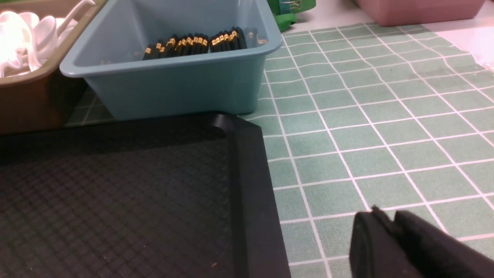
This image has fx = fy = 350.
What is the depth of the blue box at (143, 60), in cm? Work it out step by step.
Physical size ≈ 20.8 cm
Endpoints: (63, 60), (264, 60)
Size in pixels = 264 − 63 = 201 px
Depth = focal length × physical size / size in pixels = 350 × 20.8 / 201 = 36.2 cm
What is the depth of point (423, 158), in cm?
31.8
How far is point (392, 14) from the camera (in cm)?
52.8
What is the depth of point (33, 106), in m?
0.383
